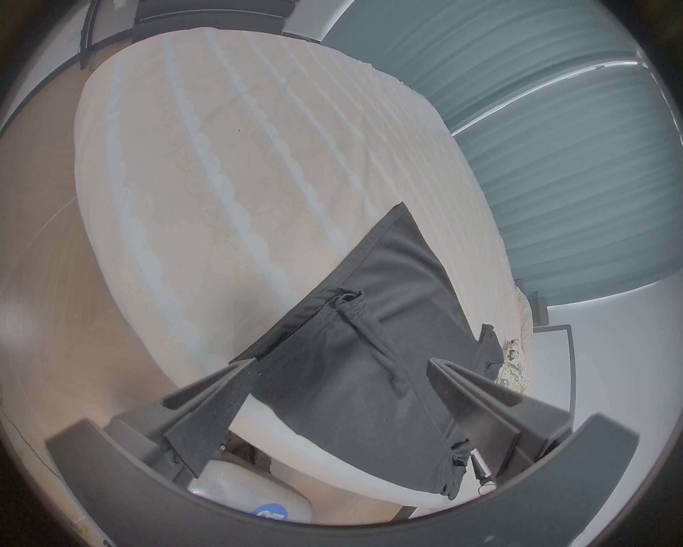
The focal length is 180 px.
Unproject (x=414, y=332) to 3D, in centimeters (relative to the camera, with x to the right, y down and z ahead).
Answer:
(9.7, 7.8, 22.7)

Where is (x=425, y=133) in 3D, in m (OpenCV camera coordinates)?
(0.282, -0.468, 0.495)

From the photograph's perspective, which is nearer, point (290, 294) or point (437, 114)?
point (290, 294)

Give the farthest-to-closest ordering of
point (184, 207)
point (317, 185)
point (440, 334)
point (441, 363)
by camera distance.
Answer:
point (440, 334) > point (317, 185) > point (184, 207) > point (441, 363)

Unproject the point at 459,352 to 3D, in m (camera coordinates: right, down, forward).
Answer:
(0.224, 0.150, 0.298)

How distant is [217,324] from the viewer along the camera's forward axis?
0.114 meters

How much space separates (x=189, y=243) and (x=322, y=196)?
0.134 metres

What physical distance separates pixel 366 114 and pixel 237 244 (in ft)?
1.182

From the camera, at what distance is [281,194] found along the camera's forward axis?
0.161m

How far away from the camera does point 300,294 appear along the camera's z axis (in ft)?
0.511

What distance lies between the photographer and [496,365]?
0.396 metres

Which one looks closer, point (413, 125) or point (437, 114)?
point (413, 125)

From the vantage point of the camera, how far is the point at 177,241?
105mm

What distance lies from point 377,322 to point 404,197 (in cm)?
21.4

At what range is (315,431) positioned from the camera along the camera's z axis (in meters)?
0.129

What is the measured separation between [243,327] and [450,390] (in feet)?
0.437

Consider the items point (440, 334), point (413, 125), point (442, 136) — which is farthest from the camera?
point (442, 136)

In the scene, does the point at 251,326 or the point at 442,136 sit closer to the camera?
the point at 251,326

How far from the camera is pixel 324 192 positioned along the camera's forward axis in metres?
0.192

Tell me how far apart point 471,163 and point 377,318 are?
5.265 ft

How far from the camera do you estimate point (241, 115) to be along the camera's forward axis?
148 millimetres

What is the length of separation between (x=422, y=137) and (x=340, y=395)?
0.653m

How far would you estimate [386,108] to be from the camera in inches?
14.31
